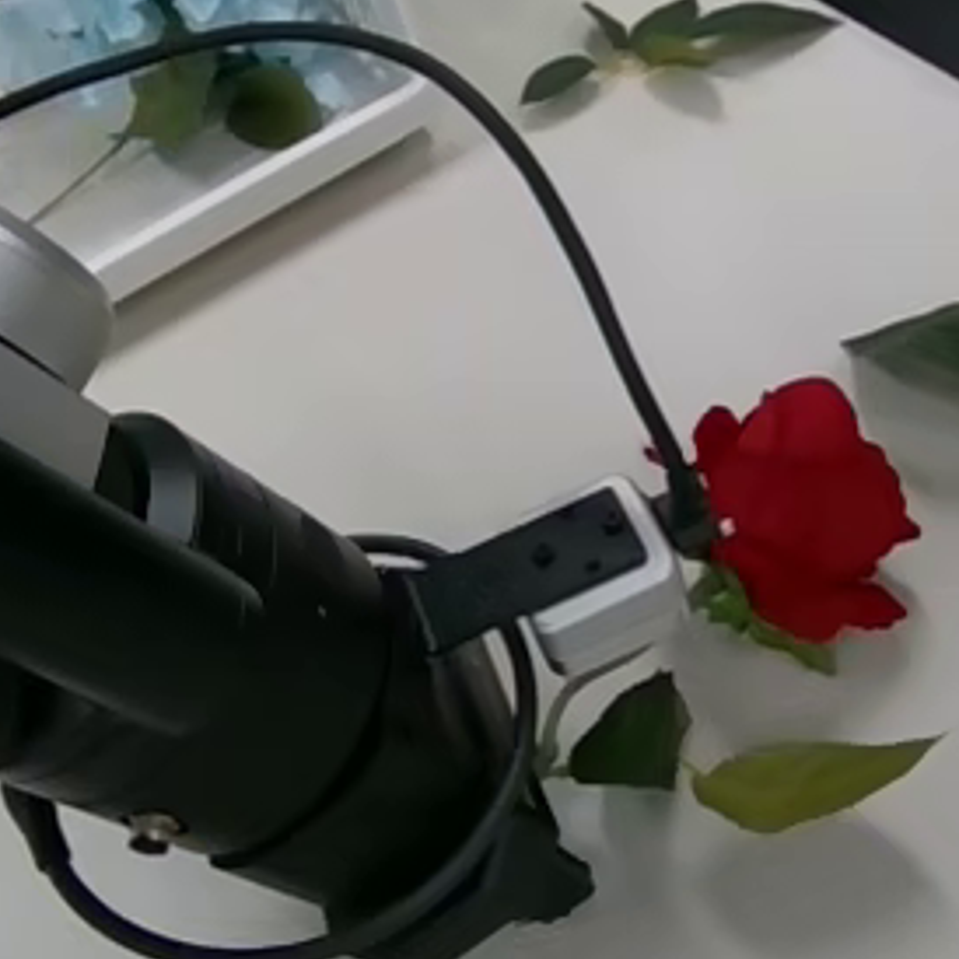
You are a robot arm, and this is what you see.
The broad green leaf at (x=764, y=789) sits 37.7 cm from the camera.
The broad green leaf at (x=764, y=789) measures 1.9 cm across.
